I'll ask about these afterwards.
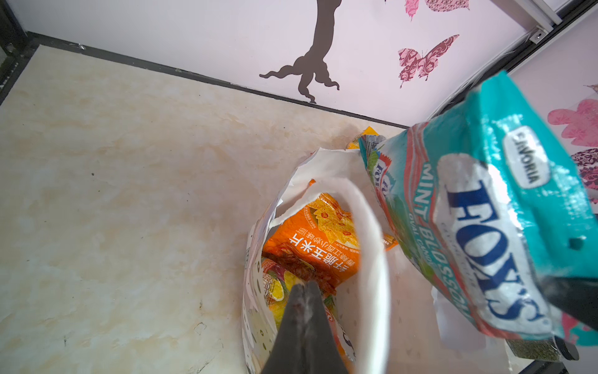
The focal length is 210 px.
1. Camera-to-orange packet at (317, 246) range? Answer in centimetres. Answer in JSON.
{"value_cm": 26.2}
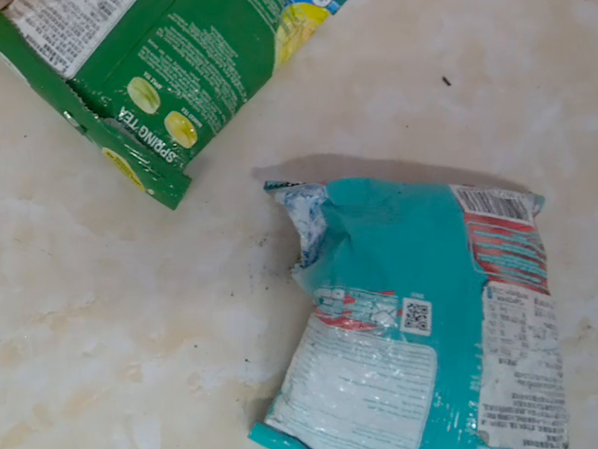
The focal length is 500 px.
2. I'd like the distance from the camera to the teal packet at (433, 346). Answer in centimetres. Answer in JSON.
{"value_cm": 21.5}
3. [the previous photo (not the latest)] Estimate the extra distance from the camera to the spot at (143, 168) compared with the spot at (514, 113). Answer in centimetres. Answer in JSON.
{"value_cm": 28.2}
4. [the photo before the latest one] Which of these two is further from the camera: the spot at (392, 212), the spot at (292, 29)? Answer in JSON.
{"value": "spot at (292, 29)"}
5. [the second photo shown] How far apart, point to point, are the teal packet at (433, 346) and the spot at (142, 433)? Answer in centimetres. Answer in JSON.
{"value_cm": 12.9}
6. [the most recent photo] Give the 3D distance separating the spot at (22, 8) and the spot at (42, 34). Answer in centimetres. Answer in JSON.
{"value_cm": 1.9}
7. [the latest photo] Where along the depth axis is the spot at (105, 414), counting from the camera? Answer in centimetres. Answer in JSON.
{"value_cm": 21.9}
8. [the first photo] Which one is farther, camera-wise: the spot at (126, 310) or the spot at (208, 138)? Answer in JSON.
{"value": "spot at (208, 138)"}
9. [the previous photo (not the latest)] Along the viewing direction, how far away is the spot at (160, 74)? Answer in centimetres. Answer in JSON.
{"value_cm": 46.2}
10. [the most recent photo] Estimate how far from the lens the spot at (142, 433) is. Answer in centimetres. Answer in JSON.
{"value_cm": 22.2}
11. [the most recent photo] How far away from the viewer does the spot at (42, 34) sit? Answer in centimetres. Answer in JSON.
{"value_cm": 21.7}
